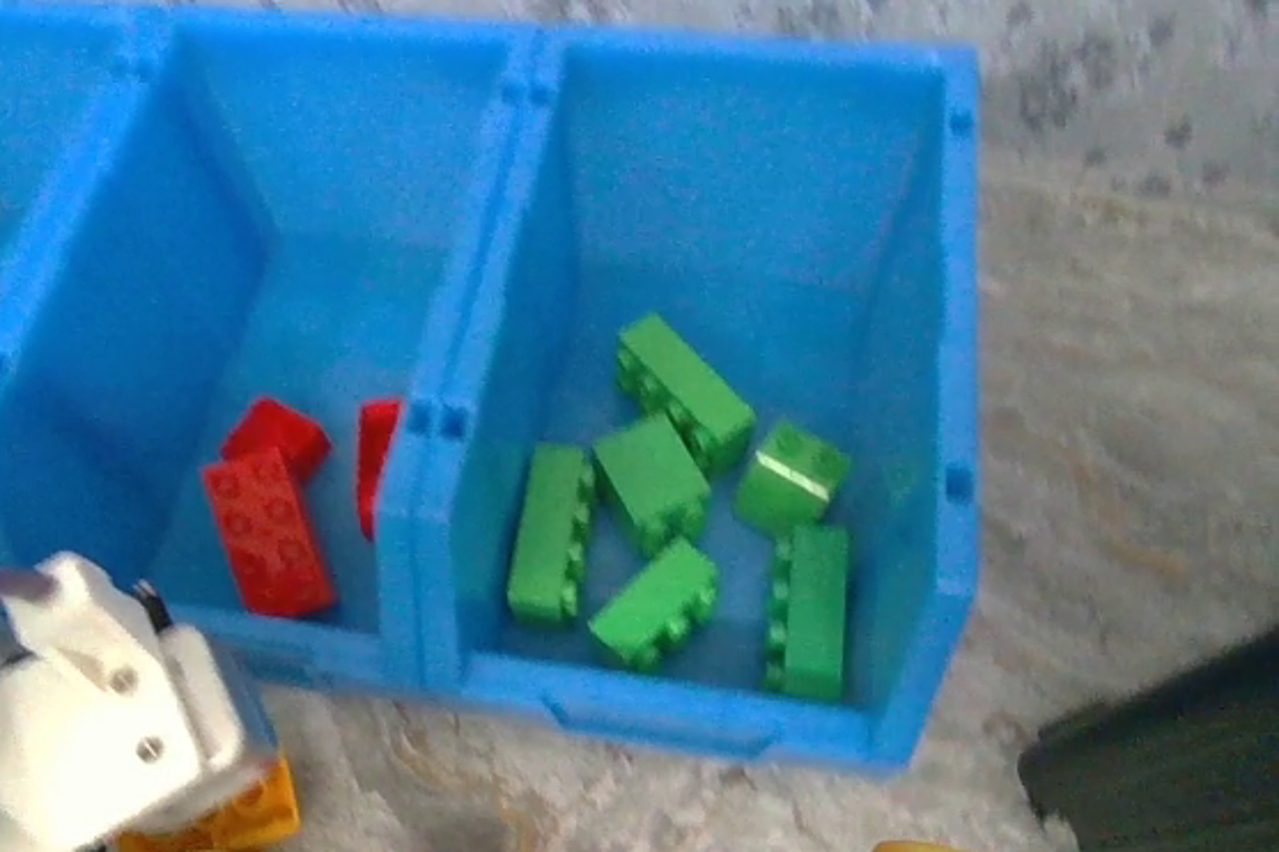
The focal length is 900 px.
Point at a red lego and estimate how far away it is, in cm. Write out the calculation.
Position in the image: (265, 529)
Endpoints: (227, 551), (309, 522)
Size in the image = sqrt((309 - 227)**2 + (551 - 522)**2) = 87 px
True size ~ 3.4 cm
Distance from the camera = focal length * true size / size in the image = 900 * 3.4 / 87 = 35.2 cm
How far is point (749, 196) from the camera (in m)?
0.367
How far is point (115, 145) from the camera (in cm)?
32.2
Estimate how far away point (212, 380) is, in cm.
40.5
